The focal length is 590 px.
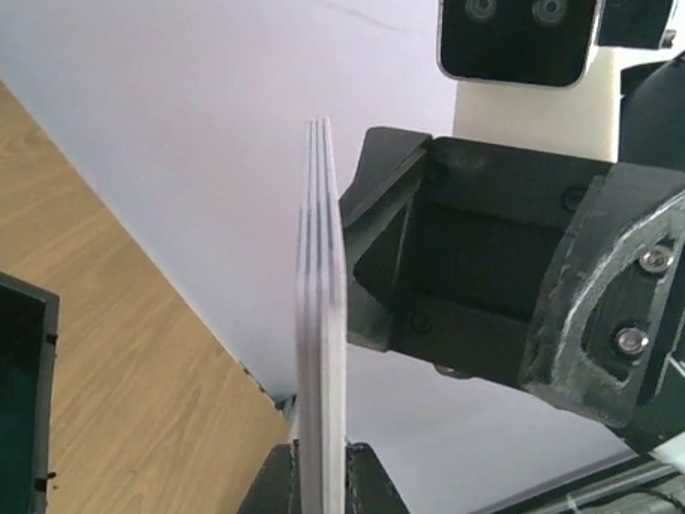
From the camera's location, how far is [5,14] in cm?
57.5

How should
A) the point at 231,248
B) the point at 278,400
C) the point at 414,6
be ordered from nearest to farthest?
1. the point at 414,6
2. the point at 231,248
3. the point at 278,400

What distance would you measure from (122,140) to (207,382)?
0.889 feet

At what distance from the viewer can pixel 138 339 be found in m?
0.530

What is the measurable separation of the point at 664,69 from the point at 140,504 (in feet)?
1.421

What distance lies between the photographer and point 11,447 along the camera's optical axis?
1.025 feet

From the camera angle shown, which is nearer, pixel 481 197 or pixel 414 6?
pixel 481 197

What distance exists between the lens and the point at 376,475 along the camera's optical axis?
78mm

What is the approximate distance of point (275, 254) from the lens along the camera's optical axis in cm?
65.6

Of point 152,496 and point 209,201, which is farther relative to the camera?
point 209,201

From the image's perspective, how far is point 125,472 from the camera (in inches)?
17.33

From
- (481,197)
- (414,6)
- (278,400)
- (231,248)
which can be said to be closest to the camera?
(481,197)

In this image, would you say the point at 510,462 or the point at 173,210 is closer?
the point at 173,210

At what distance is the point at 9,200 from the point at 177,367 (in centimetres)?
20.9

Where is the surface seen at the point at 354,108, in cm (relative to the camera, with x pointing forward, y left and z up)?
(58.2, -1.1, 14.6)

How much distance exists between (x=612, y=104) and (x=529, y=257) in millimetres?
48

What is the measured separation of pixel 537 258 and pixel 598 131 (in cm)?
4.0

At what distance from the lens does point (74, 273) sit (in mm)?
503

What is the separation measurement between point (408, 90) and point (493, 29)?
41.4cm

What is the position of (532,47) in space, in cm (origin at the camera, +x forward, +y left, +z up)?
(16.5, -5.3, 5.8)

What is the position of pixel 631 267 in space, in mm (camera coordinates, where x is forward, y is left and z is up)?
(149, -72, -3)

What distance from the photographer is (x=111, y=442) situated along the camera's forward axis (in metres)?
0.444

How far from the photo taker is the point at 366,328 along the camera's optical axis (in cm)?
16.2
